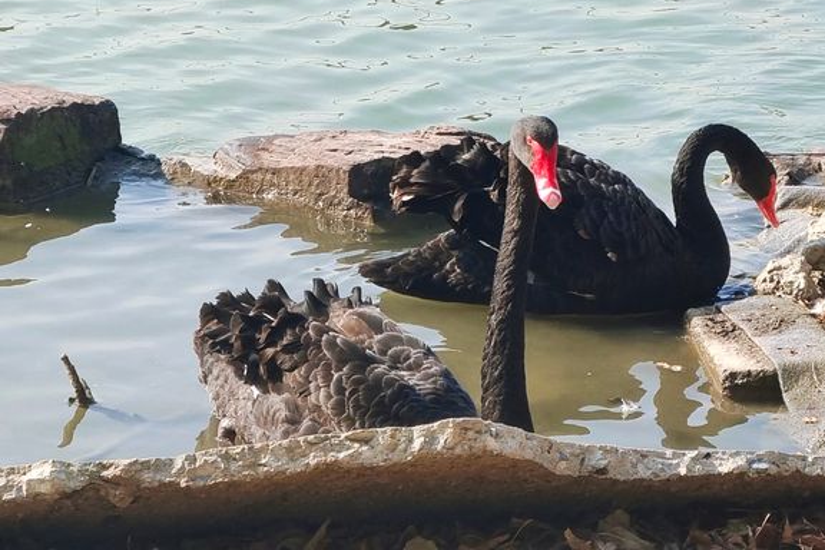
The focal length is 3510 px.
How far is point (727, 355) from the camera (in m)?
10.508
